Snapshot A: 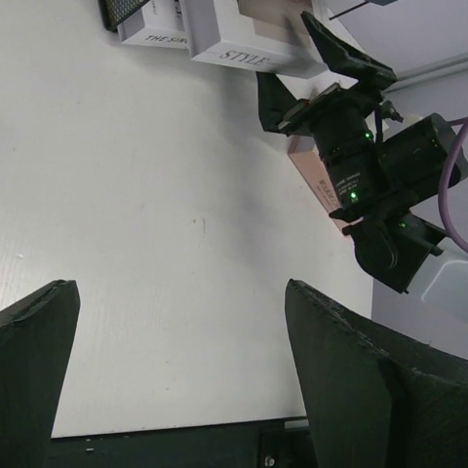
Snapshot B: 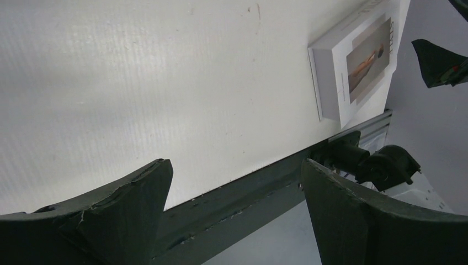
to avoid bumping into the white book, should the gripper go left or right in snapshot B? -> Left.
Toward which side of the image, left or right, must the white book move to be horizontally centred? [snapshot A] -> Right.
